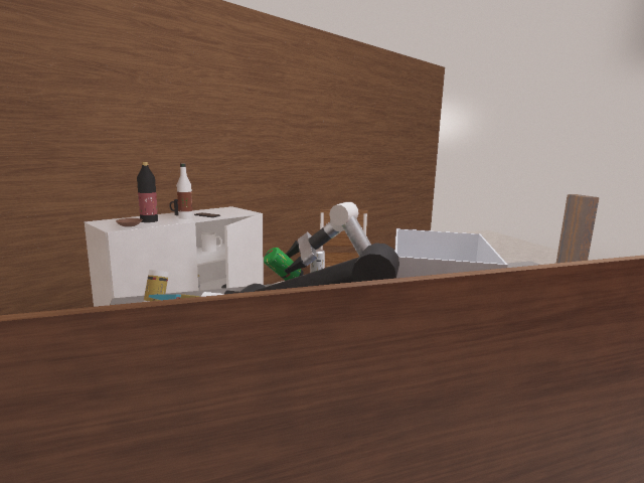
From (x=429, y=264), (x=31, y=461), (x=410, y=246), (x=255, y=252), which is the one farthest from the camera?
(x=255, y=252)

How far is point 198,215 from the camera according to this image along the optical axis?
2355 mm

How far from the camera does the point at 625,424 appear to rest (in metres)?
0.96

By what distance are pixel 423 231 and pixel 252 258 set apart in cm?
120.6

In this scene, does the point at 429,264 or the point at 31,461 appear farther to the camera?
the point at 429,264

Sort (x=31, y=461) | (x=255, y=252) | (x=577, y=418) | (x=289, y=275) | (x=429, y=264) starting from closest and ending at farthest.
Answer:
1. (x=31, y=461)
2. (x=577, y=418)
3. (x=429, y=264)
4. (x=289, y=275)
5. (x=255, y=252)

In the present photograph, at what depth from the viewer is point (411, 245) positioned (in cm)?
153.1

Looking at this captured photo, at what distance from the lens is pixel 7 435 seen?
1.691 feet

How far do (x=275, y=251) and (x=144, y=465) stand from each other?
2.894 ft

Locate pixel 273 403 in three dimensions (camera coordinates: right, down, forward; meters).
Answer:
(-0.076, 0.252, 0.632)

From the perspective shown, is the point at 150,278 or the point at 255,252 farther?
the point at 255,252

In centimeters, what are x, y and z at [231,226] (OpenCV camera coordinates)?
(-47.4, -7.7, 213.8)

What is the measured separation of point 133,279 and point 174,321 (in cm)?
162.9

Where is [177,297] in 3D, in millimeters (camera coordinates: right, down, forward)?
(-388, 150, 1090)

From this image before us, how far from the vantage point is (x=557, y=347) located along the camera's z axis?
821 millimetres

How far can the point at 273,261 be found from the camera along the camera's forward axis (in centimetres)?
139.4

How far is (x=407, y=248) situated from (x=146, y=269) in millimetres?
1313

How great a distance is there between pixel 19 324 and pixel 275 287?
626 millimetres

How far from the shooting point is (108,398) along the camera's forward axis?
0.55m

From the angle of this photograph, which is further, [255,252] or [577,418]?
[255,252]

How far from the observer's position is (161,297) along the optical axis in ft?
3.63

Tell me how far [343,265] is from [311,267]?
555 millimetres

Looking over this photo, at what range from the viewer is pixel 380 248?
3.186 ft
